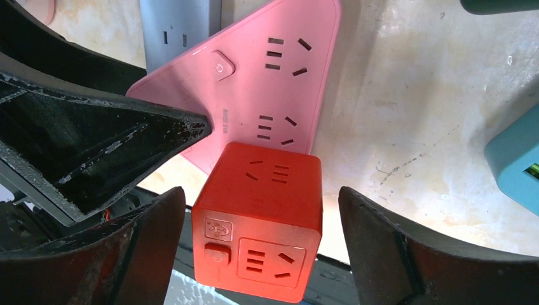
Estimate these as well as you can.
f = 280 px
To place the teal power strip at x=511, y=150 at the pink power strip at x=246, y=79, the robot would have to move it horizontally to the left in the image.
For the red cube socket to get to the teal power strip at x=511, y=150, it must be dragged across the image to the right.
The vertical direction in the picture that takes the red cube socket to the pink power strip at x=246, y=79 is up.
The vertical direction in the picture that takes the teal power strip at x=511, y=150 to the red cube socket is down.
